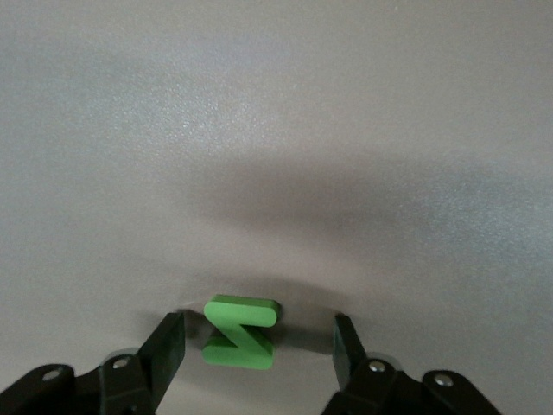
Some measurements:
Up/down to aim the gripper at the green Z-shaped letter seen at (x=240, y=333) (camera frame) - up
